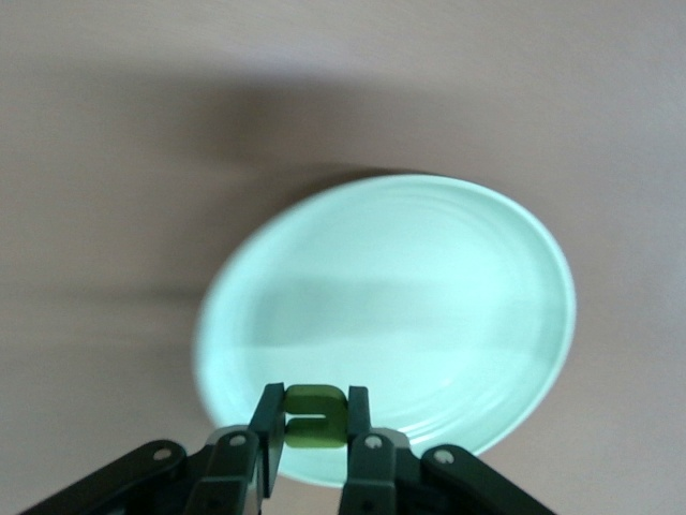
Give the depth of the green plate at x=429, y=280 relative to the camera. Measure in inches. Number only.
8.8

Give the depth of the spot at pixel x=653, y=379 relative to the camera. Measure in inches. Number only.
11.2

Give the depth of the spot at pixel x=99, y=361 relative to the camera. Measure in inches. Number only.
8.9

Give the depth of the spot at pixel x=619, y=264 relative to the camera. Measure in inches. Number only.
9.5

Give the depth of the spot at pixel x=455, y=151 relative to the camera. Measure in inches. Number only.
7.9

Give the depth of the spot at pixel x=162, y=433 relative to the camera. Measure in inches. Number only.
9.9

